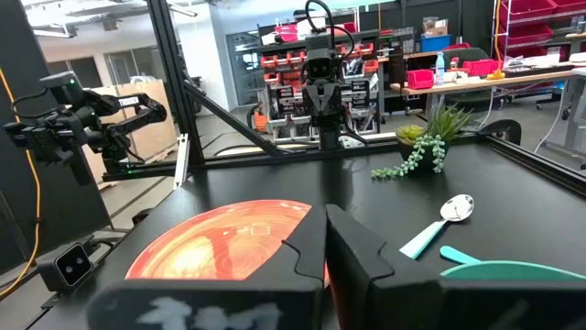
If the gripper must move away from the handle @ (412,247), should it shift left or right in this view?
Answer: left
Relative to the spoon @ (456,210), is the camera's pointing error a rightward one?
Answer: no
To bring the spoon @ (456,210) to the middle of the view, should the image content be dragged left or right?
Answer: left
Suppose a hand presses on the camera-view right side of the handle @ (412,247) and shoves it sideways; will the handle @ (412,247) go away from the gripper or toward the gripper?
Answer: toward the gripper
